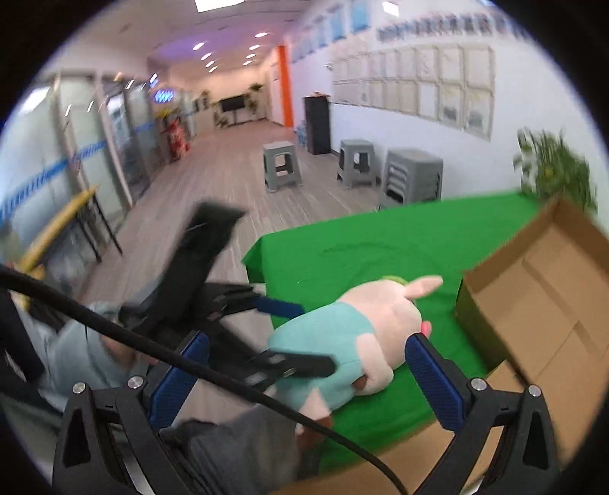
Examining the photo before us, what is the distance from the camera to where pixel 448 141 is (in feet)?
3.986

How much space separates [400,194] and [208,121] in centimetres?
561.9

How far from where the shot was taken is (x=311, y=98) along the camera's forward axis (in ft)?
7.869

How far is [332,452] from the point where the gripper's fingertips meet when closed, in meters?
0.169

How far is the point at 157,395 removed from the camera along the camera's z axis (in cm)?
5.8

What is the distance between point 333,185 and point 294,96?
272.0 centimetres

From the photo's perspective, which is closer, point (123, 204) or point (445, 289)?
point (445, 289)

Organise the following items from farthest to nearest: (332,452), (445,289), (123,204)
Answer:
(123,204) → (445,289) → (332,452)

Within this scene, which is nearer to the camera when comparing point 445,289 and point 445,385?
point 445,385

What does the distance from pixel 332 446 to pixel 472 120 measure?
1.636 m

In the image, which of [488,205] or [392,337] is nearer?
[392,337]

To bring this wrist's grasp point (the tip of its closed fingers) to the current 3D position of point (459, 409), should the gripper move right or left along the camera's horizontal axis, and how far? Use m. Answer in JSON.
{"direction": "right", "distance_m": 0.051}

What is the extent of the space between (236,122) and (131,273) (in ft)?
17.244

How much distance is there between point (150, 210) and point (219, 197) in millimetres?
885

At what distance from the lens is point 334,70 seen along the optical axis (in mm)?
2080

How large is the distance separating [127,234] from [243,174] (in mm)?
1433

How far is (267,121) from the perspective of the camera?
17.362ft

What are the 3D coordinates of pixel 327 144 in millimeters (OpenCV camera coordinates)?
(291, -1553, 2818)

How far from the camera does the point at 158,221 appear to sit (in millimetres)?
1925

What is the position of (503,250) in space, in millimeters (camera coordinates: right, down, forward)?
(297, -18, 259)

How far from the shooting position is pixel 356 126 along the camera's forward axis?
217.1cm

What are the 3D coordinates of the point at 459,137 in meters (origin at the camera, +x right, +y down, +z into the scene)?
(0.995, -0.803, 1.112)

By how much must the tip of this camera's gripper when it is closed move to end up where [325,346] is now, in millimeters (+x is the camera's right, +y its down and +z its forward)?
(16, 36, 63)

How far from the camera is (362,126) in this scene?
207.7cm

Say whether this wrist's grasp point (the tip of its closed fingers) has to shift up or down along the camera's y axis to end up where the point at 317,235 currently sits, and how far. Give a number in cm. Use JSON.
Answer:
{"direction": "up", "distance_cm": 8.5}

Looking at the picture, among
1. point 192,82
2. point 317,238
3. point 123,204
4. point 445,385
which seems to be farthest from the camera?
point 192,82

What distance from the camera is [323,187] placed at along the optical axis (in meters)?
2.051
